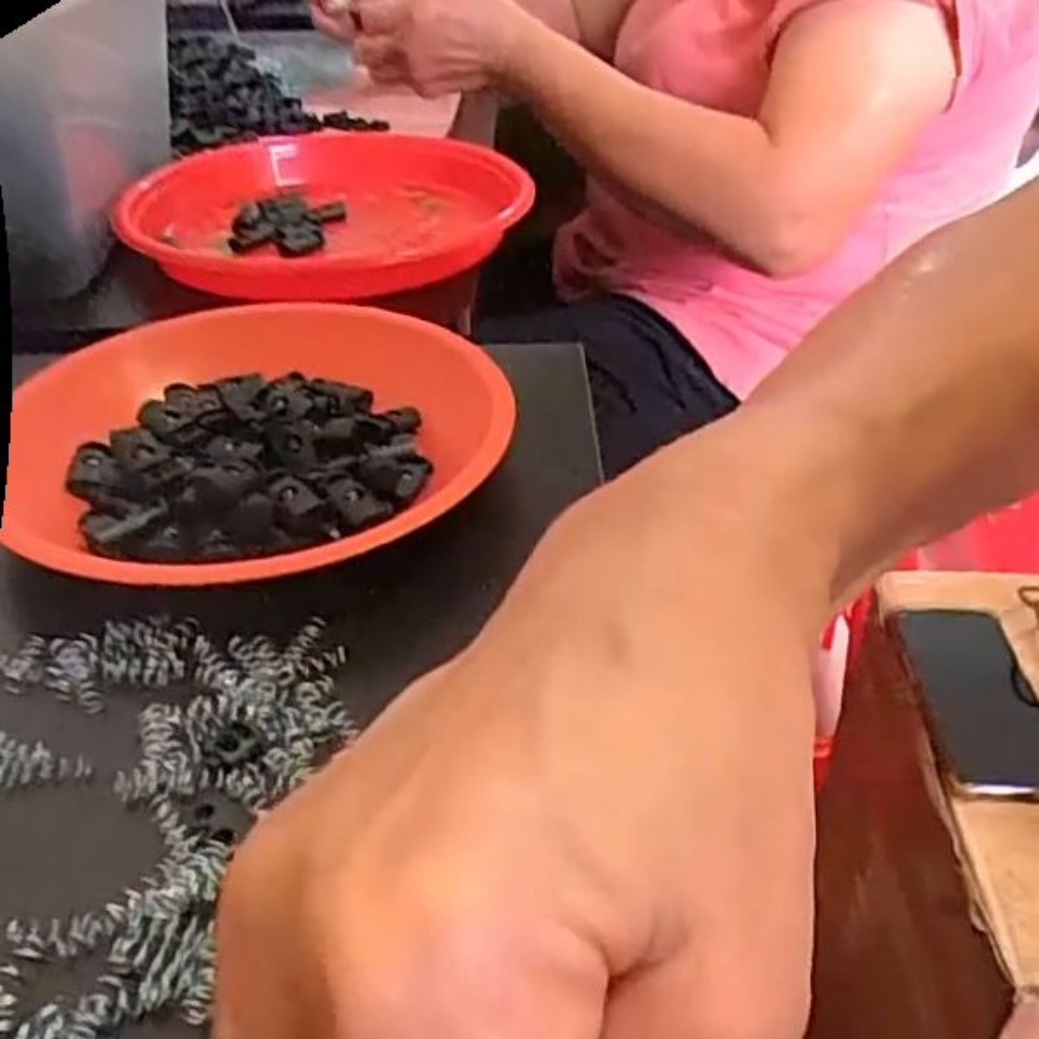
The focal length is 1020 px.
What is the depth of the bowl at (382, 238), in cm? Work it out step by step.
Endpoints: (112, 212), (529, 212)
Real size ≈ 26.7 cm
Size in the image = 529 − 112 = 417 px
Depth = focal length × real size ÷ size in the image = 1020 × 26.7 ÷ 417 = 65.3 cm
